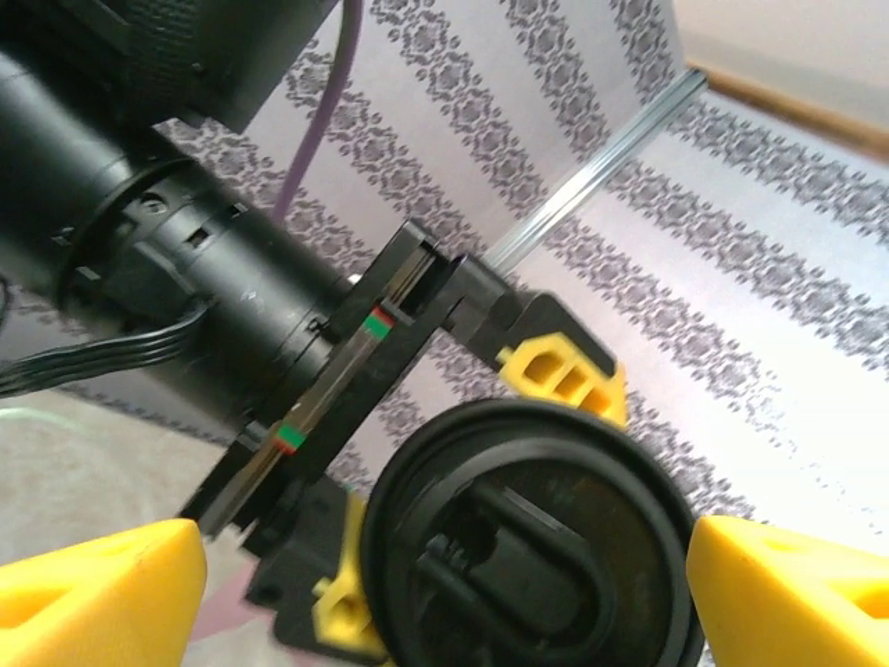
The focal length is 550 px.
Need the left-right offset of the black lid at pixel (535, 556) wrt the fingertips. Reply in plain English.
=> Laterally, the black lid at pixel (535, 556) lies away from the gripper tips by 0.021 m to the right.
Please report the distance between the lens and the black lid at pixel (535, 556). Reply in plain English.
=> From where the picture was taken, the black lid at pixel (535, 556) is about 0.127 m away.
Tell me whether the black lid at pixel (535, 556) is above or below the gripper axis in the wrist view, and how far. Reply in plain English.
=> In the gripper's frame, the black lid at pixel (535, 556) sits relative to its pointing line, up or down, at 0.028 m down.
